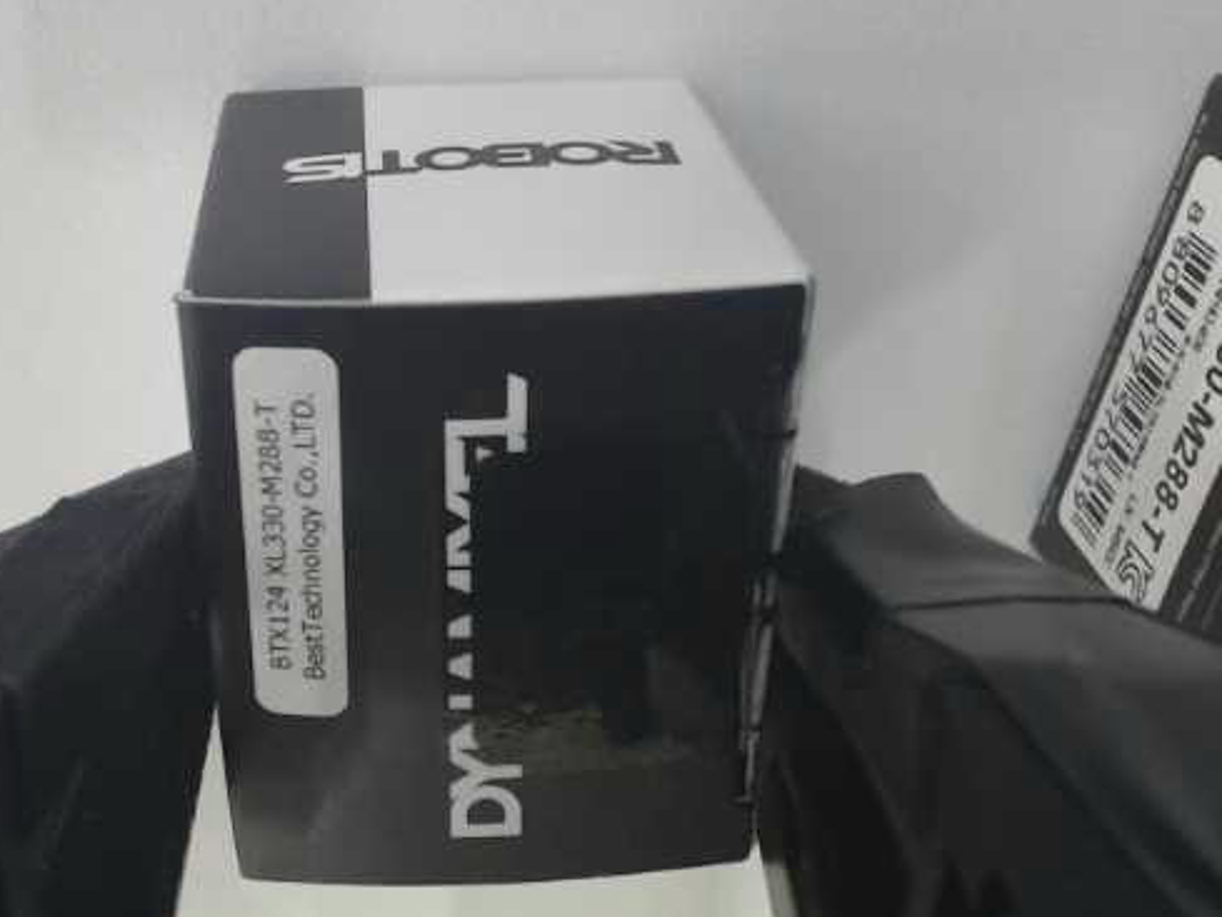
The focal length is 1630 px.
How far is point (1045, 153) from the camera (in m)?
0.172
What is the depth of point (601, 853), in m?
0.144
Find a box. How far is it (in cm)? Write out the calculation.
Location: (491, 318)
Endpoints: (198, 490), (785, 475)
Span in pixels = sqrt((785 - 198)^2 + (490 - 475)^2) = 587 px
Real span ≈ 4.5 cm
Depth = focal length * real span / span in pixels = 1630 * 4.5 / 587 = 12.5 cm
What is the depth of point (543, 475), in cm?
12.4
